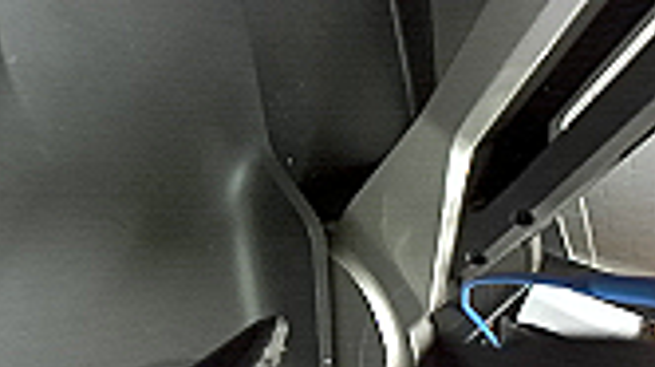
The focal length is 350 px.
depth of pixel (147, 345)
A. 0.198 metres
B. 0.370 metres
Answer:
A
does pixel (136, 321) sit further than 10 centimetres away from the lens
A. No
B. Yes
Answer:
B
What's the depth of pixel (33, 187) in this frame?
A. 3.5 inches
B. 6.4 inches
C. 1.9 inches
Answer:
B
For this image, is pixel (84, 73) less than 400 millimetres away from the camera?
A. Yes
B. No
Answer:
A
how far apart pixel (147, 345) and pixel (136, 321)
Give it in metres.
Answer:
0.017 metres
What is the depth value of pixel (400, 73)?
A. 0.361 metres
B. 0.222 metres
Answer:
A
